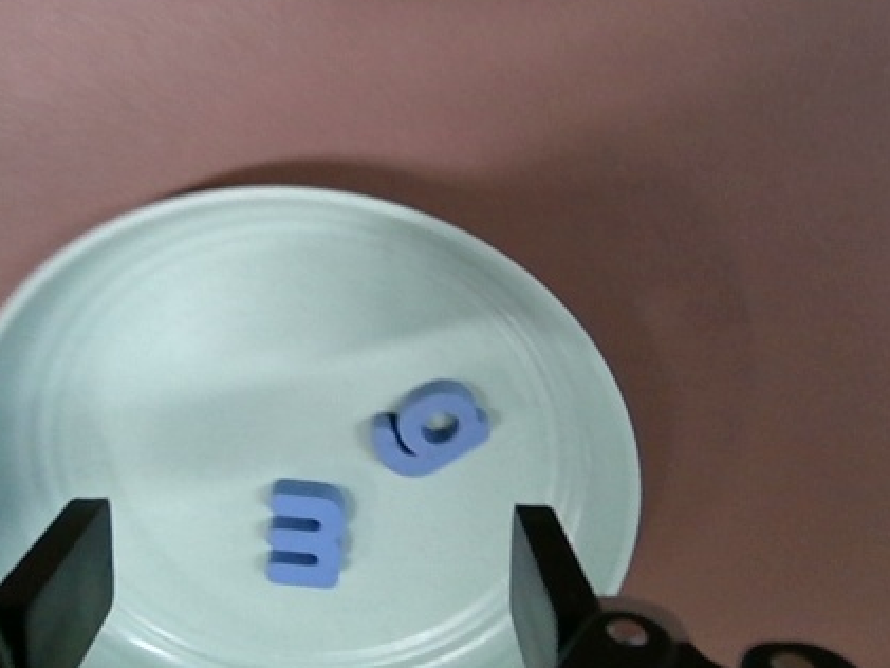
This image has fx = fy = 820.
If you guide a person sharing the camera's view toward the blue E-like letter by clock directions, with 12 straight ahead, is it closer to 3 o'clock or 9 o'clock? 9 o'clock
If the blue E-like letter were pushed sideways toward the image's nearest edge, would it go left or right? Left
